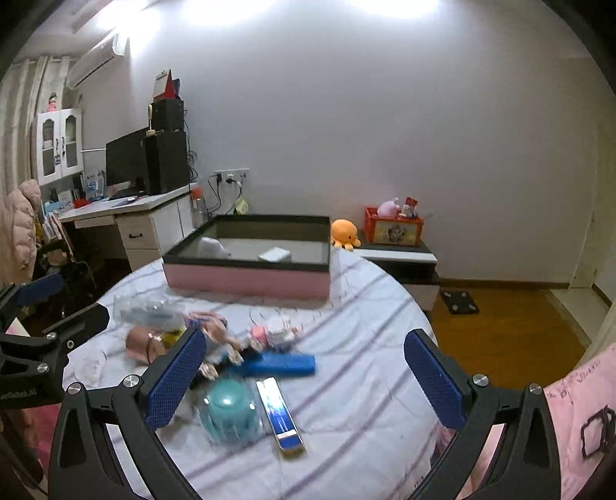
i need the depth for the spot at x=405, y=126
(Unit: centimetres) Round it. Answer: 114 centimetres
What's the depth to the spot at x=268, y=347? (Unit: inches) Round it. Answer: 10 inches
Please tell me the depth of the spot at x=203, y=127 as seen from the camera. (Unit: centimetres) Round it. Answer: 125 centimetres
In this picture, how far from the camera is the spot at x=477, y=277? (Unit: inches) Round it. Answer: 60 inches
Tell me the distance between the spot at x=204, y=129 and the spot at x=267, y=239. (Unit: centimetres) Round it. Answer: 121 centimetres
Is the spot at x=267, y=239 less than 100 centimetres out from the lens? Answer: yes
